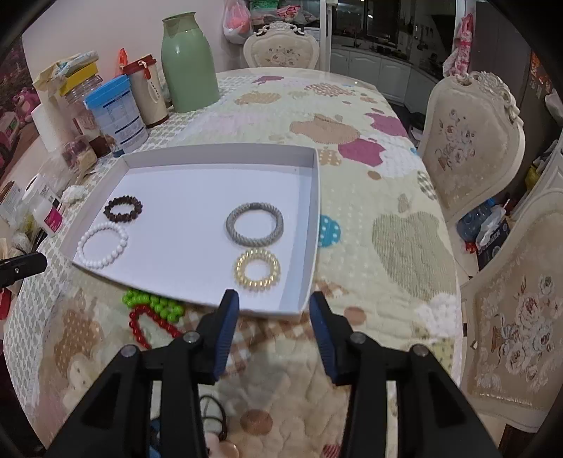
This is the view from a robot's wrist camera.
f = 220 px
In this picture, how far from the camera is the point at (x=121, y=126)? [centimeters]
I'd say 31.6 cm.
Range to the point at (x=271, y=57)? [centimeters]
The depth is 100.6 cm.
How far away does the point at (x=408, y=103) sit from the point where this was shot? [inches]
Somewhere near 81.4 in.
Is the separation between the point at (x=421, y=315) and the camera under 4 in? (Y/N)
N
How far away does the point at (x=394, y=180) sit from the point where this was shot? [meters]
The camera is 0.264 m from the point at (x=394, y=180).
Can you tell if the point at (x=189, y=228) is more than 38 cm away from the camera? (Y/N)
N
